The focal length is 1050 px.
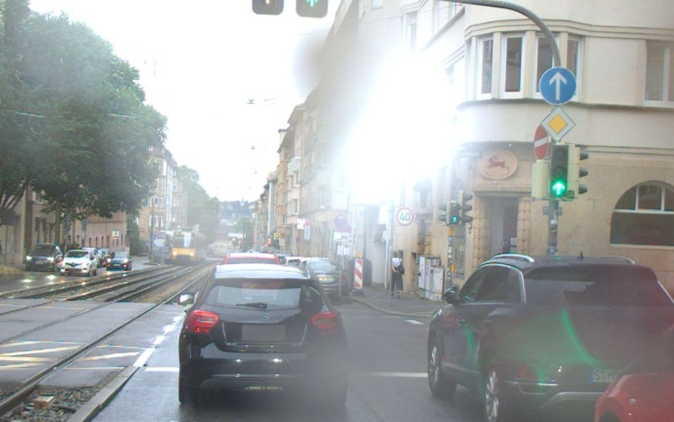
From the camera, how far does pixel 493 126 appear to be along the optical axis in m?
29.7

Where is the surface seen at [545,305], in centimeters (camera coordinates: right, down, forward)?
(178, 78, 904)

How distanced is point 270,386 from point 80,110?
45.0m

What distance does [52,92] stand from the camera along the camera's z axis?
51.3 m

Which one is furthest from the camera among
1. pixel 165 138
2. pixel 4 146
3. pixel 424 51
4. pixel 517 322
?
pixel 165 138

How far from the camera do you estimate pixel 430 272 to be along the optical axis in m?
35.6

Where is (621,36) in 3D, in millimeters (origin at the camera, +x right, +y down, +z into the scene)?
(7938, -4629, 30019)

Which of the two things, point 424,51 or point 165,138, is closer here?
point 424,51

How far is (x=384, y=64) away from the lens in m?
52.2

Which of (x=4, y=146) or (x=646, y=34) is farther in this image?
(x=4, y=146)

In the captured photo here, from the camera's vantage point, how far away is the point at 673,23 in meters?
30.1

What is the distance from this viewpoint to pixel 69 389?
11.4 m

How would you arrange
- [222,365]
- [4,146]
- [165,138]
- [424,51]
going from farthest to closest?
[165,138]
[4,146]
[424,51]
[222,365]

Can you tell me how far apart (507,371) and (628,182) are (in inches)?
868

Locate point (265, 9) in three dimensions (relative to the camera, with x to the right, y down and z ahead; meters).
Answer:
(-1.15, -3.06, 16.81)

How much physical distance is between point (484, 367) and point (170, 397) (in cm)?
306

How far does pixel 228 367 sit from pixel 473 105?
2118 centimetres

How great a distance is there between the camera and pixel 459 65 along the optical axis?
114 feet

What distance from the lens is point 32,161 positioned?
4939 centimetres

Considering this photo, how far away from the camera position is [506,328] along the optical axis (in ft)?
30.1

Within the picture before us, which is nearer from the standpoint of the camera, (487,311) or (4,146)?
(487,311)

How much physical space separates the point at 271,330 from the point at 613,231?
26317mm

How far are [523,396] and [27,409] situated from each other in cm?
496
